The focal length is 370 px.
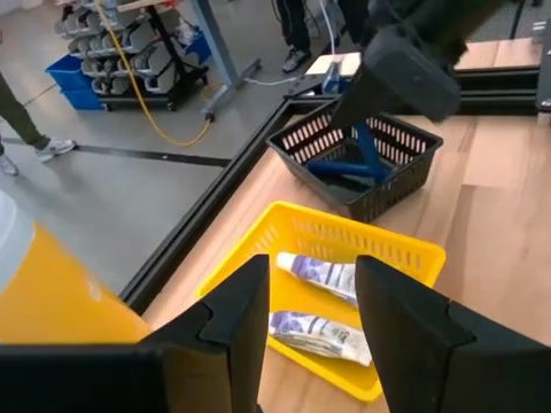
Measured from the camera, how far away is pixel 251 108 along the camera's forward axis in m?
2.460

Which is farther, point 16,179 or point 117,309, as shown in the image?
point 16,179

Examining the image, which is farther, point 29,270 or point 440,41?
point 440,41

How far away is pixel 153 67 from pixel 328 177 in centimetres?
259.4

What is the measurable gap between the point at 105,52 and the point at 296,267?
296.0cm

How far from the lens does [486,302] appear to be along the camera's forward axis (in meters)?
0.267

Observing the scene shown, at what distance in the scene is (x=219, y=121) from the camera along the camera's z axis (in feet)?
8.091

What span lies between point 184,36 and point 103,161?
1.195 meters

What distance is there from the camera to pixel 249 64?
2.906 metres

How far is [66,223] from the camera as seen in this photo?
2.171m

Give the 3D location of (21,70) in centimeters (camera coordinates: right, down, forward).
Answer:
(-319.7, -171.0, 469.0)

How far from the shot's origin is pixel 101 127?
9.878ft

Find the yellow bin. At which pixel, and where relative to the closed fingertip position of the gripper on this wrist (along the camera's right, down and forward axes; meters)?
(393,248), offset (0.075, 0.011, 0.163)

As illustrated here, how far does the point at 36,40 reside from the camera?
5.445 metres

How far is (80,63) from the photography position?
10.640 feet

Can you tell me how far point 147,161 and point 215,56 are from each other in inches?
34.28

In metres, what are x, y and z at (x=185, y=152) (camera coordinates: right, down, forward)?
(-0.558, -0.338, 2.318)

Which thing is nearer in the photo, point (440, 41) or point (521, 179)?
point (440, 41)
